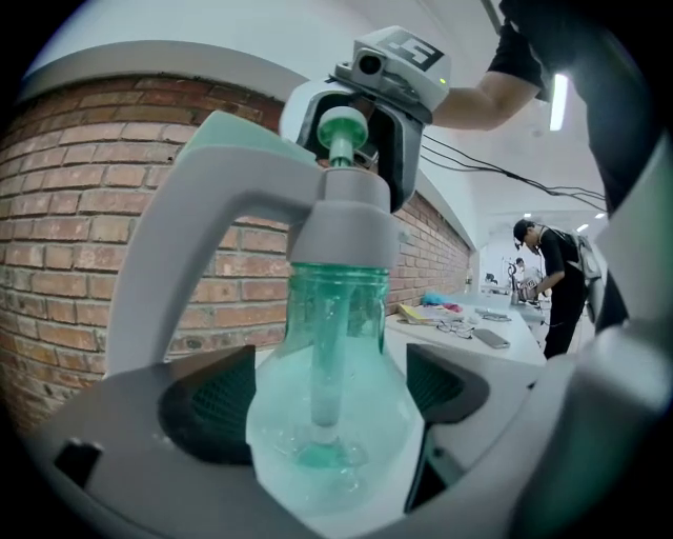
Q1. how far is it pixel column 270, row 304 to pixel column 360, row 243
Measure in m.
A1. 0.364 m

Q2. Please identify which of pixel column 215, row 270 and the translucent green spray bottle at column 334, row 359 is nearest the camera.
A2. the translucent green spray bottle at column 334, row 359

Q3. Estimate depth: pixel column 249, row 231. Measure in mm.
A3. 336 mm, roughly.

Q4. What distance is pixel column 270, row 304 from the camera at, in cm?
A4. Approximately 37.2 cm.

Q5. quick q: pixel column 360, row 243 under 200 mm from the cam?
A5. yes

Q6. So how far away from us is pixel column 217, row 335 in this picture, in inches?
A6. About 11.5 in.

